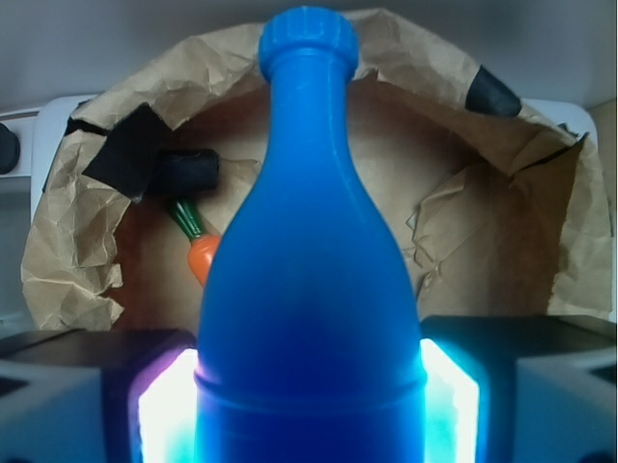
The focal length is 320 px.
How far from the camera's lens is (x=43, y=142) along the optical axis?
0.713 feet

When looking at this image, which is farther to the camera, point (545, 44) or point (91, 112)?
point (545, 44)

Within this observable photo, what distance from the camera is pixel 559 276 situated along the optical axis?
0.411ft

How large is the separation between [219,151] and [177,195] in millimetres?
40

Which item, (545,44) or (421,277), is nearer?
(545,44)

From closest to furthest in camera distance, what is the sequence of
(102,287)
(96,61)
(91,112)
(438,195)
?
(91,112), (102,287), (96,61), (438,195)

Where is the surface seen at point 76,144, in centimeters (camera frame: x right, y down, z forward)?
(-8.3, -3.5, 11.7)

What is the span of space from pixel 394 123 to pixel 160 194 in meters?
0.158

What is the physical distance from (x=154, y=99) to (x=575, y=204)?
17.1cm

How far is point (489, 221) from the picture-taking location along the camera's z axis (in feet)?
0.708

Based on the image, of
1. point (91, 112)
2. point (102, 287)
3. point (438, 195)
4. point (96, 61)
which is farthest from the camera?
point (438, 195)

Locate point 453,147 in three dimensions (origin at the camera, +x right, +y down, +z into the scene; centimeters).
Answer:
(10.9, -6.1, 21.3)

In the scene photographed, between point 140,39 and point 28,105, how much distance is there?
136 millimetres

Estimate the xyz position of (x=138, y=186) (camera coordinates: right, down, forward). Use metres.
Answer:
(-0.066, -0.021, 0.134)

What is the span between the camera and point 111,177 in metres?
0.127

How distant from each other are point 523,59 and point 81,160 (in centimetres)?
23.4

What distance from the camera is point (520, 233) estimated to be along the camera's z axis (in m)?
0.201

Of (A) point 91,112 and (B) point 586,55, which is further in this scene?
(B) point 586,55

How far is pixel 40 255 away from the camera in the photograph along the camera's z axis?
0.126 meters

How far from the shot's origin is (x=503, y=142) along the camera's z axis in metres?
0.146

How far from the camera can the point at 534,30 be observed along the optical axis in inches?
5.77

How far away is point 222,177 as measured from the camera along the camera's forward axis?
215 millimetres
